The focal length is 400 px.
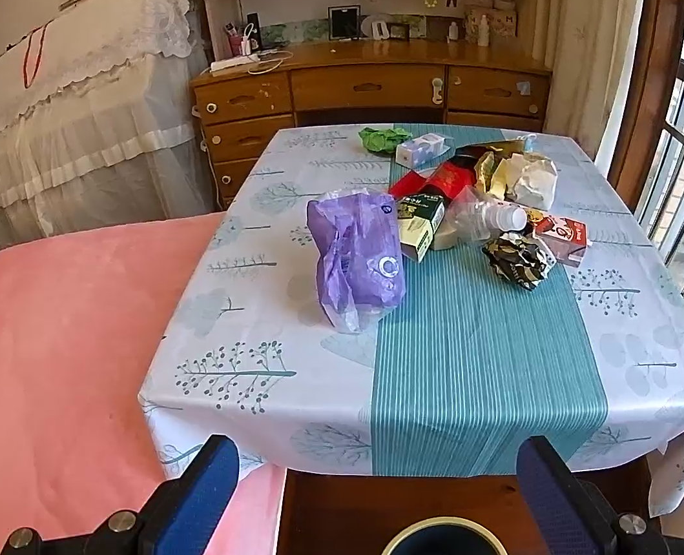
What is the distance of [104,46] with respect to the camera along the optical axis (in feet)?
2.591

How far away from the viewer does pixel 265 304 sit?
305 mm

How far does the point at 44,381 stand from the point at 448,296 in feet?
1.575

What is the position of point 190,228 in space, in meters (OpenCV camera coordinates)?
(-0.234, -0.081, 0.582)

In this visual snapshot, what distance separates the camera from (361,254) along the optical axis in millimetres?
276

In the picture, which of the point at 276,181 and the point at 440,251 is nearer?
the point at 440,251

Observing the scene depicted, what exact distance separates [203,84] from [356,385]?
0.903 metres

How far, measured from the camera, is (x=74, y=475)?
0.296 m

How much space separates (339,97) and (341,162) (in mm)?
479

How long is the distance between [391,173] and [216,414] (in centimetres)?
32.3

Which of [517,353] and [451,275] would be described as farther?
[451,275]

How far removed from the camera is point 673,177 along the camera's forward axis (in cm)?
56.9

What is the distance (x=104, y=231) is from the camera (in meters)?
0.626

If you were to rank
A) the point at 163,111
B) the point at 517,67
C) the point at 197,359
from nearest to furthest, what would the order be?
the point at 197,359
the point at 517,67
the point at 163,111

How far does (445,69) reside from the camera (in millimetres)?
791

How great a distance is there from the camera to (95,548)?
0.190 feet

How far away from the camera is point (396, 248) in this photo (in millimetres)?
284

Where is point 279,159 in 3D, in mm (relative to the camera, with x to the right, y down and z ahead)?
(-83, -156, 504)

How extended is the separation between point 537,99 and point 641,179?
0.304 metres

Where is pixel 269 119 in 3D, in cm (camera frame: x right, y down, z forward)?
(-18.0, -39.1, 91.6)

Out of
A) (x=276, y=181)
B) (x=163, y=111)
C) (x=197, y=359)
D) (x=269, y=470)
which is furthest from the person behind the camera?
(x=163, y=111)

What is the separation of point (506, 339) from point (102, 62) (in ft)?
3.725

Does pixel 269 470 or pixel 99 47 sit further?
pixel 99 47
